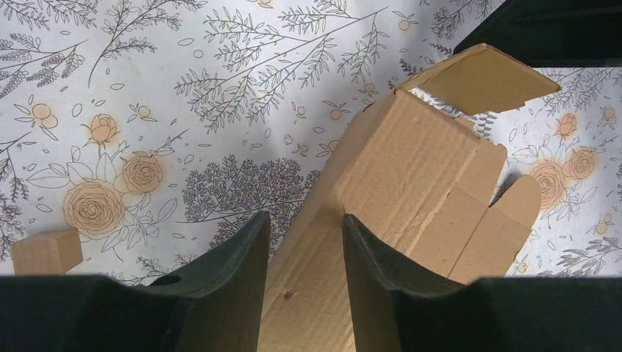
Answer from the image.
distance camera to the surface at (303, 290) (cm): 15.2
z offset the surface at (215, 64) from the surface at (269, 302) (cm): 7.1
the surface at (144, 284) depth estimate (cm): 23.0
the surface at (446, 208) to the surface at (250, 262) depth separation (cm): 16.2
